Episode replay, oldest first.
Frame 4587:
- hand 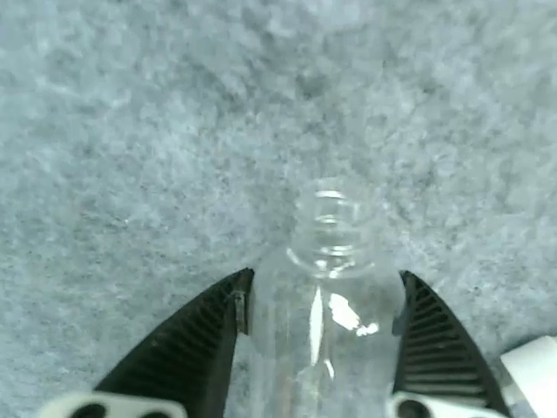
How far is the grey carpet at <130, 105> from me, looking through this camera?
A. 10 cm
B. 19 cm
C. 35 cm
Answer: A
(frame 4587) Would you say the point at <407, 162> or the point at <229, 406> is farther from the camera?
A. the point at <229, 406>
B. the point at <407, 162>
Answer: A
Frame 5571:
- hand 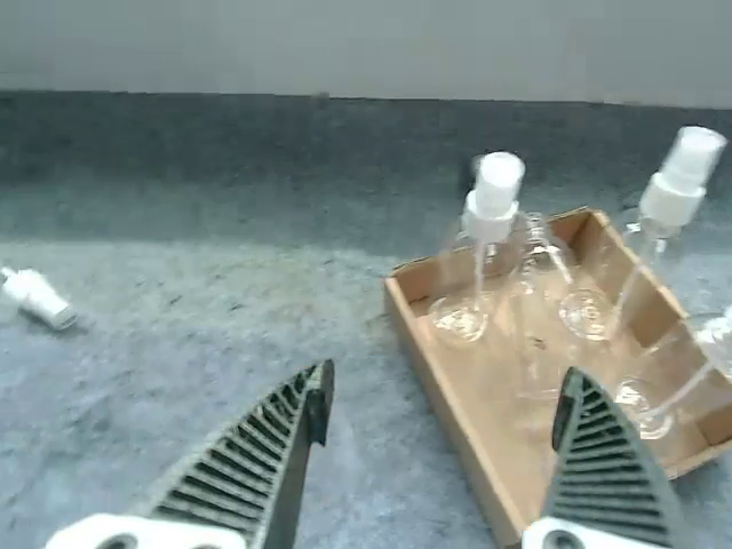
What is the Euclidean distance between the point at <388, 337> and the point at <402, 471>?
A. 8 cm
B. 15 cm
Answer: A
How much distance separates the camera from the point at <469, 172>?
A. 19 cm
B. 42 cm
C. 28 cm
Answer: B
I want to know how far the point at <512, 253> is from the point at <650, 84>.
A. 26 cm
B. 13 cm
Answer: A
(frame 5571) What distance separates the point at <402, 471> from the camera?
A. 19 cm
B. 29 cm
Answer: B
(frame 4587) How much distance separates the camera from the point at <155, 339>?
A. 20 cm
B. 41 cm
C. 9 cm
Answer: C
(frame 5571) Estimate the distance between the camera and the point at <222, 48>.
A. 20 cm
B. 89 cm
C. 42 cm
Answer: C
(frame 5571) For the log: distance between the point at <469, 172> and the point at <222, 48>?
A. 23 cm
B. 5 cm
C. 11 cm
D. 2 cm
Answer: A
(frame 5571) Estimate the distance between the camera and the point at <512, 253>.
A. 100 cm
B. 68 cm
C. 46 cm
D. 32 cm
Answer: D
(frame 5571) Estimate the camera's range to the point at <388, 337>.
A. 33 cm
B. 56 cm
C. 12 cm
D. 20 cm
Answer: A
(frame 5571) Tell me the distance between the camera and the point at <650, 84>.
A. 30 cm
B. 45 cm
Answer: B
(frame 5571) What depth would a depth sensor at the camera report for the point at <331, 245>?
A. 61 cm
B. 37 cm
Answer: B
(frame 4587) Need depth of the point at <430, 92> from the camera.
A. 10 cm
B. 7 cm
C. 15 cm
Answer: A
